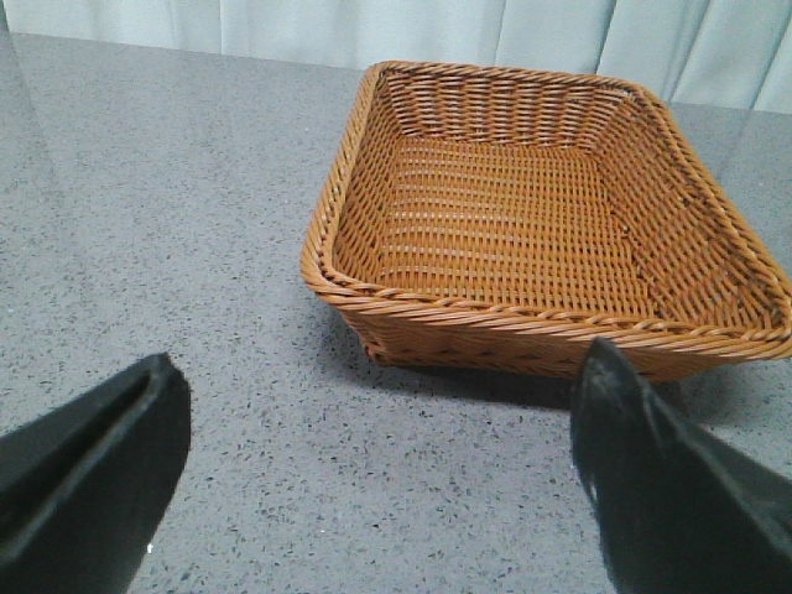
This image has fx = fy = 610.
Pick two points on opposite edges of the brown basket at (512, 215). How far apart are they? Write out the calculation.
Real span ≈ 24.2 cm
Edge pixels: (318, 206), (758, 238)
Apparent span = sqrt((758 - 318)^2 + (238 - 206)^2) = 441 px
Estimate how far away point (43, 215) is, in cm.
41.7
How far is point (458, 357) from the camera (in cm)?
31.2
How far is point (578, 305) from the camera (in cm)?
37.2
